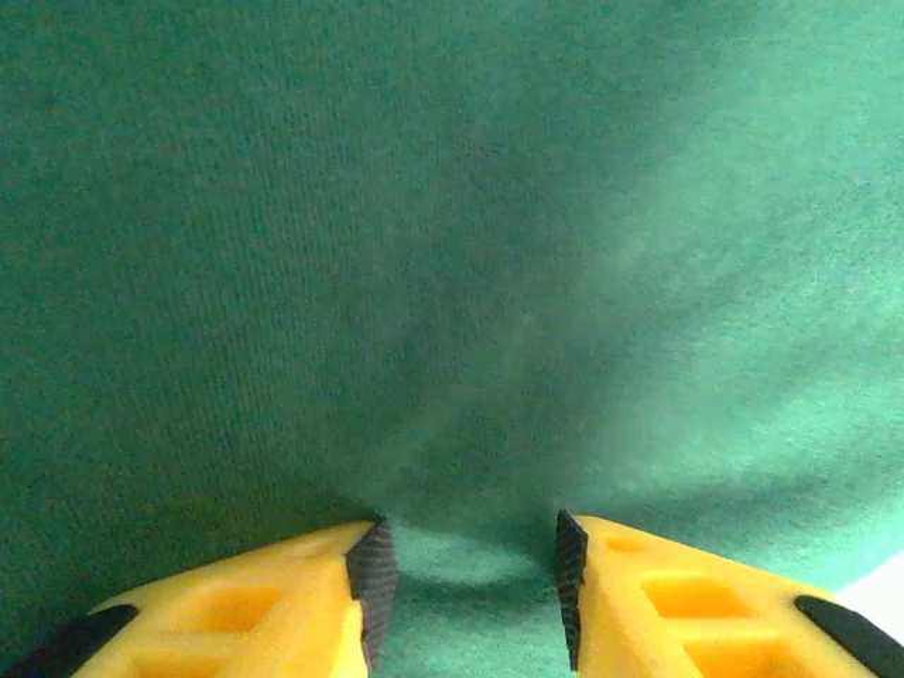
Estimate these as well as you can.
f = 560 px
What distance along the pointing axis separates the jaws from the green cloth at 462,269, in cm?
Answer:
Approximately 1.3 centimeters
